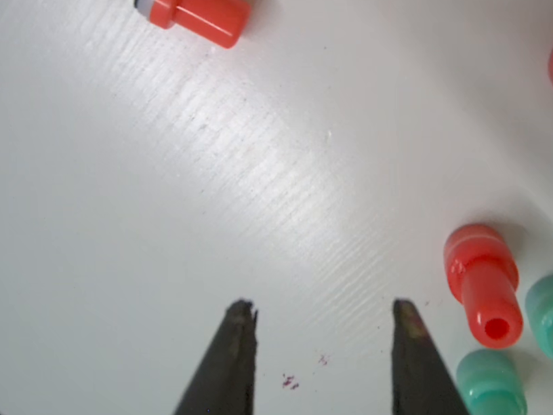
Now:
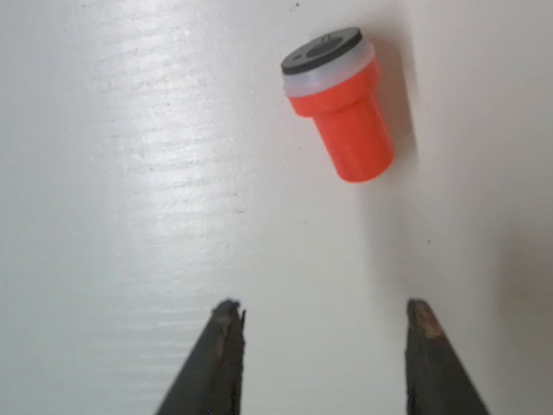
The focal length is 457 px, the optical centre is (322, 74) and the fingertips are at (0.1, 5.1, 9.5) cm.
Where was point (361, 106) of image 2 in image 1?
out of view
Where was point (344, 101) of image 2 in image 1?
out of view
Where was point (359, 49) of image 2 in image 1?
out of view
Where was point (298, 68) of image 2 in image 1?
out of view
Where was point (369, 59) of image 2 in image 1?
out of view
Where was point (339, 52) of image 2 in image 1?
out of view
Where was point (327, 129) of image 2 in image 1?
[187, 21]
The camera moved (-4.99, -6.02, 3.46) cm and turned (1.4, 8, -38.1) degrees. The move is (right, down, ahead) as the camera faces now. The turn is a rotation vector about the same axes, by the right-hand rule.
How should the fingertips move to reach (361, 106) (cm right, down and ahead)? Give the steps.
In image 1: out of view, so can't triangulate
Estimated depth ≈ 12.1 cm
Right of the camera = (x - centre x) · depth / focal length = (361 - 322) · 12.1 / 457 = 1.0 cm
Down from the camera = (y - centre y) · depth / focal length = (106 - 74) · 12.1 / 457 = 0.8 cm
From the fingertips = (right, down, depth) - fingertips = (1.0, 0.8, 12.1) - (0.1, 5.1, 9.5) = (0.9, -4.3, 2.6) cm
Between the fingers? no
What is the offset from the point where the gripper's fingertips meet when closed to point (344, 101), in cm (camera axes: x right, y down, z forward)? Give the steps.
In image 1: out of view, so can't triangulate
Estimated depth ≈ 11.7 cm
Right of the camera = (x - centre x) · depth / focal length = (344 - 322) · 11.7 / 457 = 0.6 cm
Down from the camera = (y - centre y) · depth / focal length = (101 - 74) · 11.7 / 457 = 0.7 cm
From the fingertips = (right, down, depth) - fingertips = (0.6, 0.7, 11.7) - (0.1, 5.1, 9.5) = (0.5, -4.4, 2.2) cm
Between the fingers? no
